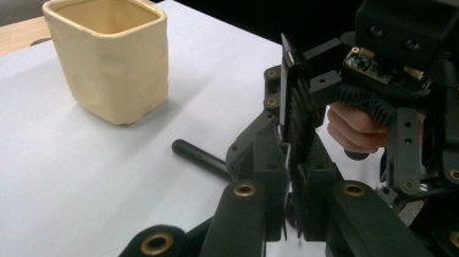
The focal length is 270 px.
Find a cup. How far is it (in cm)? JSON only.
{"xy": [106, 26], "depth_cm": 28.4}
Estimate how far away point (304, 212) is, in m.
0.080
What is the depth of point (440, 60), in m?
0.149
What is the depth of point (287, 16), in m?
0.736
